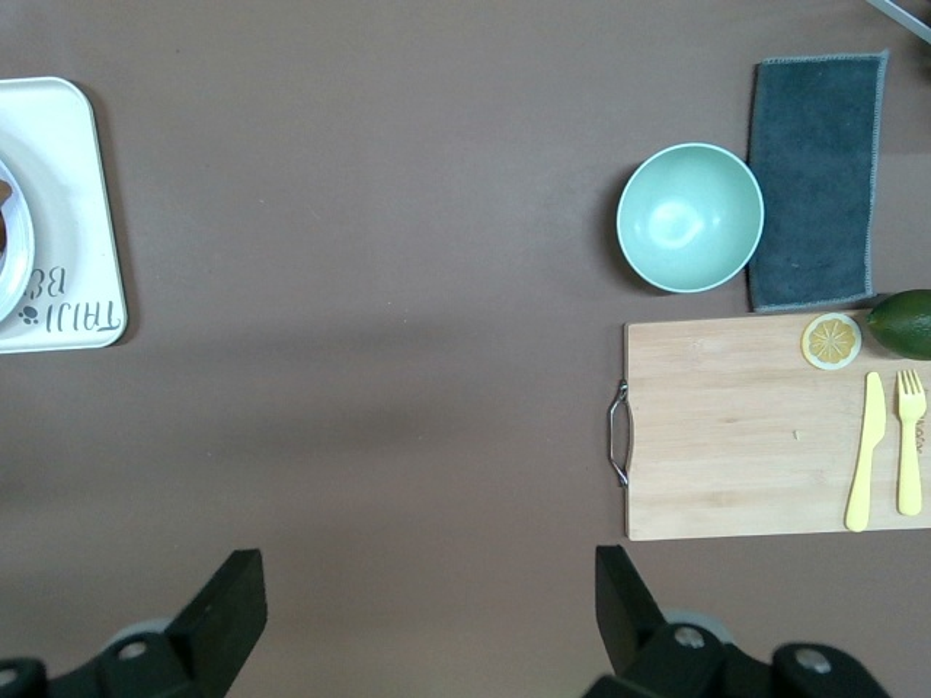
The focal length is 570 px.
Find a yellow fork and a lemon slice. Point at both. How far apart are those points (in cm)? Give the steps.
Yellow fork: pixel (909, 495), depth ≈ 59.0 cm
Lemon slice: pixel (832, 341), depth ≈ 56.3 cm
Offset in the image plane ≈ 19.1 cm
Depth offset = 59.0 − 56.3 = 2.7 cm
Straight-line distance = √(offset in the image plane² + depth offset²) = √(19.1² + 2.7²) = 19.3 cm
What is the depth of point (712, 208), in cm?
54.1
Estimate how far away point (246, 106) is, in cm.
55.1
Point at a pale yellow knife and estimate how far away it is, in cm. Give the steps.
Position in the image: (874, 406)
Edges: (856, 531), (879, 377)
Span in pixels = √((879 − 856)² + (531 − 377)²) = 156 px
True span ≈ 16.8 cm
Distance = focal length × true span ÷ span in pixels = 570 × 16.8 ÷ 156 = 61.4 cm
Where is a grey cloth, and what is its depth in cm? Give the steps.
Position in the image: (816, 102)
Edges: (806, 305), (820, 57)
Span in pixels = √((820 − 806)² + (305 − 57)²) = 248 px
True span ≈ 23.7 cm
Distance = focal length × true span ÷ span in pixels = 570 × 23.7 ÷ 248 = 54.5 cm
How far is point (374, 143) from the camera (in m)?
0.554
